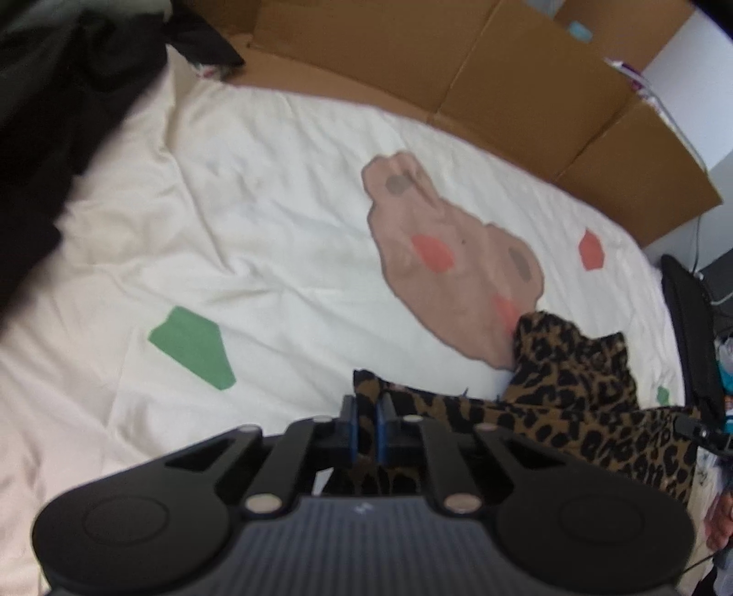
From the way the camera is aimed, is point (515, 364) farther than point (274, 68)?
No

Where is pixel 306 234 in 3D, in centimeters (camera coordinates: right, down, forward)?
(-3.8, -5.8, 22.6)

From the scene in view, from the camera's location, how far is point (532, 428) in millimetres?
163

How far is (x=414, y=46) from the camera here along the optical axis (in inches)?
12.74

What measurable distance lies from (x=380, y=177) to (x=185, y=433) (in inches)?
9.61

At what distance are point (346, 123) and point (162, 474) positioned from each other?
1.071 ft

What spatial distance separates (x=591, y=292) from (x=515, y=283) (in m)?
0.133

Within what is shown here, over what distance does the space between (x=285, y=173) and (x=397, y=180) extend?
0.097 metres

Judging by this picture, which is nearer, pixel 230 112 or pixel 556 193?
pixel 230 112

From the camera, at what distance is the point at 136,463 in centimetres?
13.7

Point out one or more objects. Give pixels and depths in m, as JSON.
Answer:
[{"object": "leopard-print garment", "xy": [572, 380], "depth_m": 0.191}]

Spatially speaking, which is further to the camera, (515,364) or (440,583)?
(515,364)

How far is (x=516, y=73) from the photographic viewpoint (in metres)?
0.310

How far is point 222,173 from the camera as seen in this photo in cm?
22.2

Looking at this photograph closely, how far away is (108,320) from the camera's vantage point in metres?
0.161

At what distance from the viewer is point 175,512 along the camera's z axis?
1.93 inches

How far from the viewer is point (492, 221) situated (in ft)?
0.997

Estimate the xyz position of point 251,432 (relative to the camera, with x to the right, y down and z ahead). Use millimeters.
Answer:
(-31, 32, 88)
